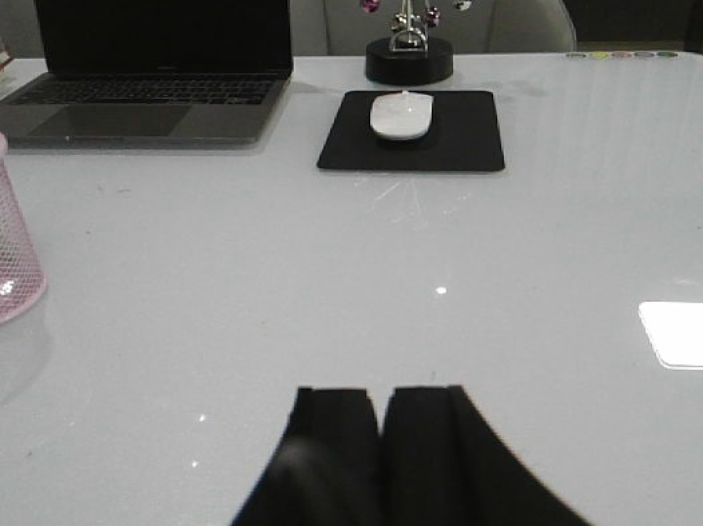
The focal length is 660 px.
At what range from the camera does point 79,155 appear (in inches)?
24.34

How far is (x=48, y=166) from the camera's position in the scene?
1.970 feet

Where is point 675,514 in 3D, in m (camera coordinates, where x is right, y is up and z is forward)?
(0.136, -0.106, 0.276)

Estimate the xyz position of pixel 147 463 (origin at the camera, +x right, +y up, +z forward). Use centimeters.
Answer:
(-9.5, -9.4, 31.2)

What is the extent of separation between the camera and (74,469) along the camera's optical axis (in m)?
0.312

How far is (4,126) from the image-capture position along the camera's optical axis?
0.664 meters

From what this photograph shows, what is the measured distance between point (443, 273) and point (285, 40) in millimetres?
456

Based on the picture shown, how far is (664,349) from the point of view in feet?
1.186

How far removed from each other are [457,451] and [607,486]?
22.6 cm

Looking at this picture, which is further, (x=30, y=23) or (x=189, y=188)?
(x=30, y=23)

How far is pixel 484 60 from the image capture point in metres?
0.822

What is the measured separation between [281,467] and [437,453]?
0.078 ft

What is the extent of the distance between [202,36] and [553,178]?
463 mm

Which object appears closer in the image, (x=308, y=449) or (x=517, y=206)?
(x=308, y=449)

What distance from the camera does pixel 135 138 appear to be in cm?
62.9

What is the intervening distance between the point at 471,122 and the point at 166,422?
1.447 feet

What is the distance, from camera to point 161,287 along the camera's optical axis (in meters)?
0.433

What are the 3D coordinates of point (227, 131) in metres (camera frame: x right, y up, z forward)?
(-0.118, 0.126, 0.633)

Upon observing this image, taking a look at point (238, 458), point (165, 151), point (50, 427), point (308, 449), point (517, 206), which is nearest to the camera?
point (308, 449)

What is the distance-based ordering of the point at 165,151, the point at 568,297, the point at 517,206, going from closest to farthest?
1. the point at 568,297
2. the point at 517,206
3. the point at 165,151

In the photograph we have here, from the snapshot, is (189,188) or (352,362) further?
(189,188)

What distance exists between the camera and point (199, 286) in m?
0.432

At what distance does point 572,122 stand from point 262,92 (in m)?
0.330
